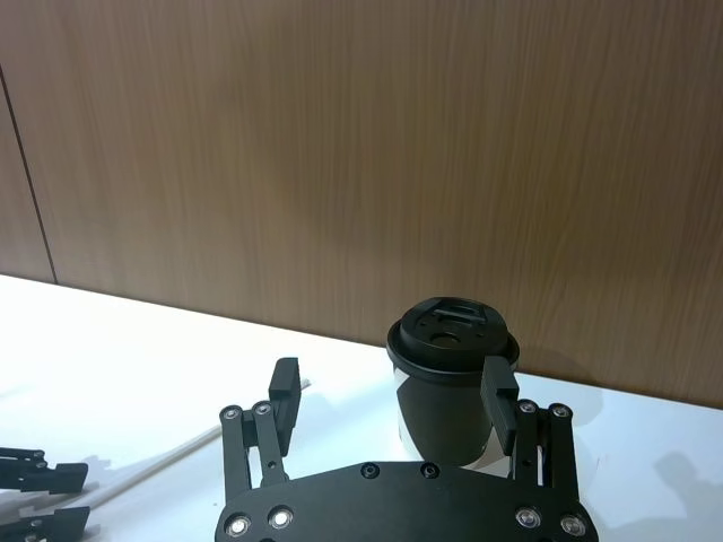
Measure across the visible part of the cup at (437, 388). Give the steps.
True size ≈ 11.0 cm
Opposite edges: (416, 449), (468, 301)
Apparent size = √((468 − 416)² + (449 − 301)²) = 157 px
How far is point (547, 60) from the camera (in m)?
0.34
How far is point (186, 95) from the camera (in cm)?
44.4
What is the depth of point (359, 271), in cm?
45.7
